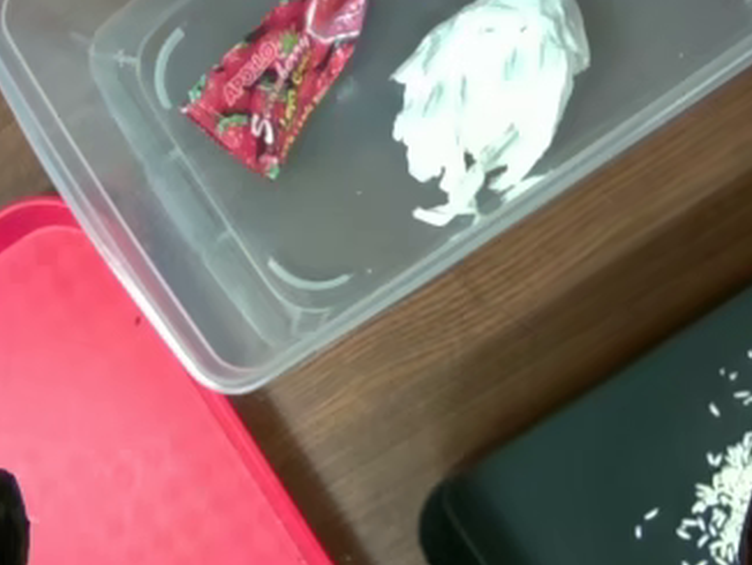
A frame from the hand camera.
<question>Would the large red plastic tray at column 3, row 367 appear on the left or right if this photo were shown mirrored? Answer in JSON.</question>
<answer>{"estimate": "right"}</answer>
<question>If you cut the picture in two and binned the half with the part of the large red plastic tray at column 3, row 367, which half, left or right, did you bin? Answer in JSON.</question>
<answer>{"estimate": "left"}</answer>
